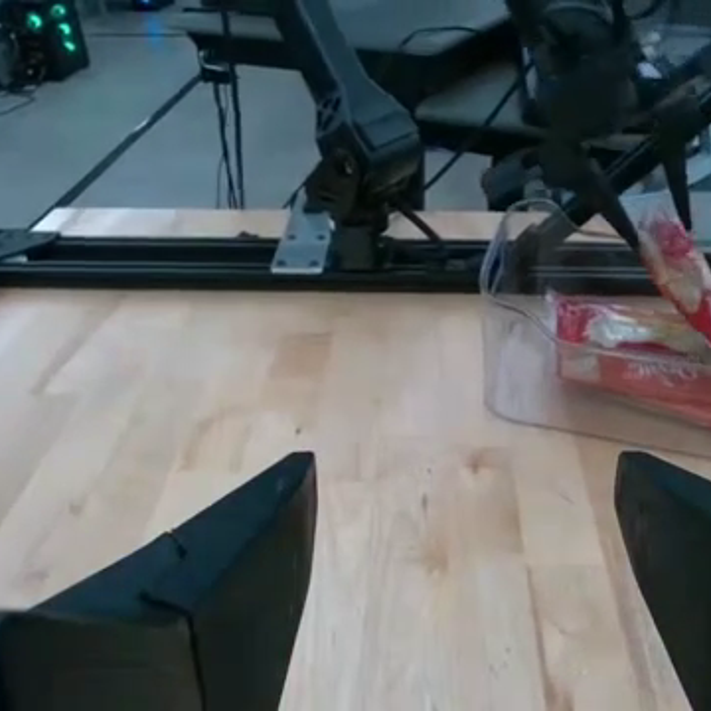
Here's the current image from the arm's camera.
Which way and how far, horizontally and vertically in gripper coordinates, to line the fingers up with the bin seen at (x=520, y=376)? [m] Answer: Right by 0.069 metres, down by 0.108 metres
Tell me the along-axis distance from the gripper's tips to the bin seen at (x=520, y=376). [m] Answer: 0.325 metres
